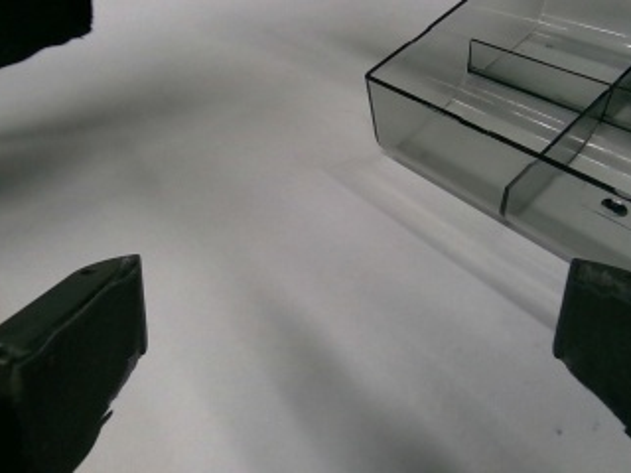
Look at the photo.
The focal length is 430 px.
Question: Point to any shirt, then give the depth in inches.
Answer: Not in the image

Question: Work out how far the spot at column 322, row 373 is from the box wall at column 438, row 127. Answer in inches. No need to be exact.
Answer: 4 inches

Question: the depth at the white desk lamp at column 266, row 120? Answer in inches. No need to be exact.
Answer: Not in view

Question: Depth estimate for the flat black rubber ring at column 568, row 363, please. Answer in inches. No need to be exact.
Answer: No flat black rubber ring in view

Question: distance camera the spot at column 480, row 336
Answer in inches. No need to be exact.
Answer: 6 inches

